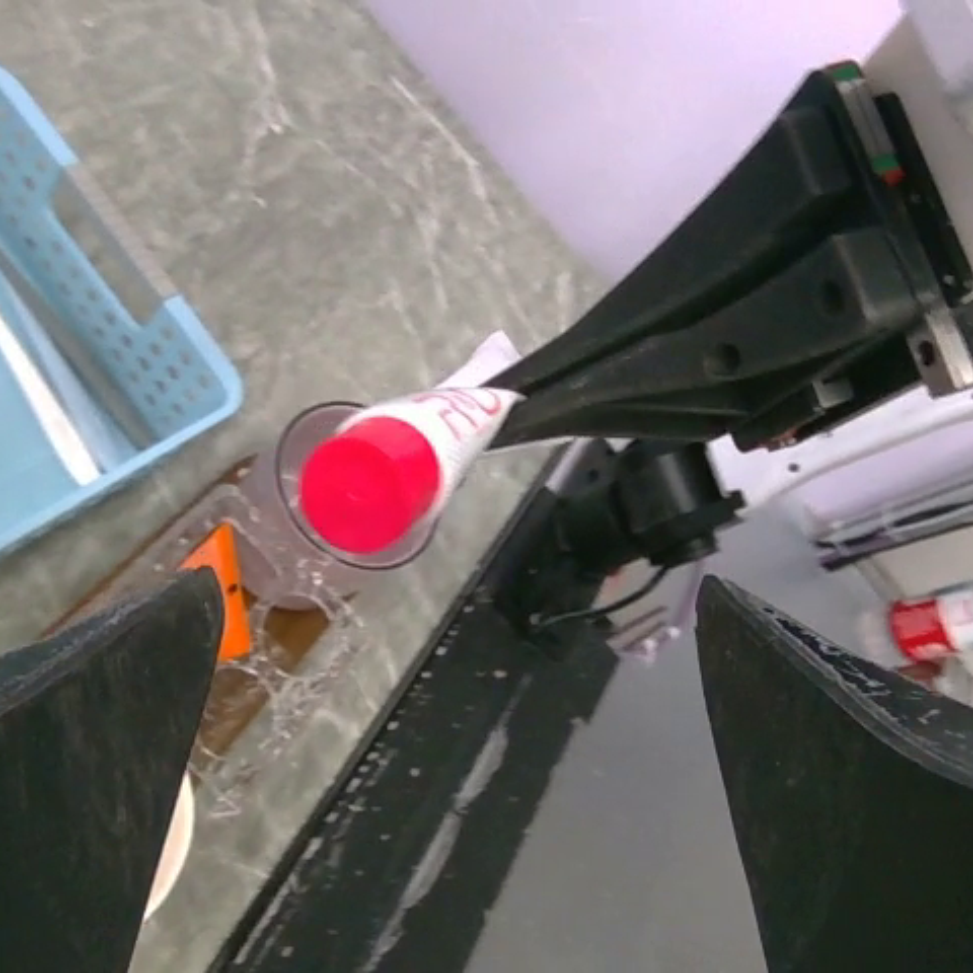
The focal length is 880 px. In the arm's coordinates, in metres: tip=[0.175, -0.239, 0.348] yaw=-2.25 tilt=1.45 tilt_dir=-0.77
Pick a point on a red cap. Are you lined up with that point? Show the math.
Red cap: at (369, 471)
Going straight down, the gripper lands at: (8, 837)
Gap right in the image ≈ -0.004 m
Gap up in the image ≈ 0.037 m
Image right, in the arm's axes = (cos(yaw), sin(yaw)) = (cos(-2.25), sin(-2.25)) = (-0.628, -0.778)
Image up, in the arm's axes = (-sin(yaw), cos(yaw)) = (0.778, -0.628)
Move = gap right × image right + gap up × image up = -0.004 × (-0.628, -0.778) + 0.037 × (0.778, -0.628) = (0.031, -0.020) m
Goal = tip + move = (0.175, -0.239) + (0.031, -0.020) = (0.206, -0.259) m
Length of the move = √(0.031² + (-0.020)²) = 0.037 m
Lined up (within 0.02 m)? 0.037 ≥ 0.02, so no
